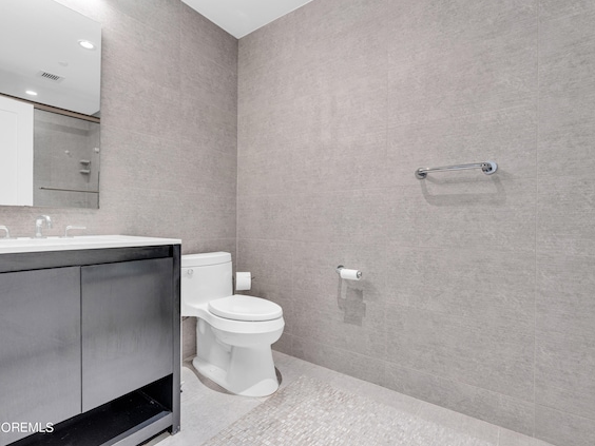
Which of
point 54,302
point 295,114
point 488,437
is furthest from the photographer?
point 295,114

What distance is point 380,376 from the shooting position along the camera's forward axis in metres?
1.89

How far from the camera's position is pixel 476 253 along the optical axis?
160 centimetres

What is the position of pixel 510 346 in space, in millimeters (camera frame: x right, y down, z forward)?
(974, 567, 1522)

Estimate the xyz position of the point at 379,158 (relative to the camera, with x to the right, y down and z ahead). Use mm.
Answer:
(466, -369, 1872)

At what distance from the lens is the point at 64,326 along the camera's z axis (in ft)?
3.67

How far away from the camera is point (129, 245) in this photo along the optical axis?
129cm

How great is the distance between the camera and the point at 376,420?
157cm

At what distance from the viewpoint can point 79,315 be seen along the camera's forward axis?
1157 millimetres

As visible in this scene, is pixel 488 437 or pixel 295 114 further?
pixel 295 114

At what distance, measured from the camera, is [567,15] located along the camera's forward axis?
4.58 ft

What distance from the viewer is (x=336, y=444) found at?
138cm

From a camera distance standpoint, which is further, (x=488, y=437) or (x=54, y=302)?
(x=488, y=437)

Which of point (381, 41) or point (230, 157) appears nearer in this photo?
point (381, 41)

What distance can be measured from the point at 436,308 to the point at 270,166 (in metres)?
1.40

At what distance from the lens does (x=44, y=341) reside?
1073 millimetres

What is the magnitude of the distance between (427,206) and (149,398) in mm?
1700

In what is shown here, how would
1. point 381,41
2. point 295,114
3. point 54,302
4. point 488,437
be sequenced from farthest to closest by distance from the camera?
point 295,114, point 381,41, point 488,437, point 54,302

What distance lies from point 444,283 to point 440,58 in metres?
1.15

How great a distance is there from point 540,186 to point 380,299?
0.95 m

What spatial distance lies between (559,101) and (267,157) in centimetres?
163

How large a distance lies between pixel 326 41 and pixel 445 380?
2083 millimetres

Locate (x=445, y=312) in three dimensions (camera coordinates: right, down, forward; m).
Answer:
(0.75, 0.46, 1.68)
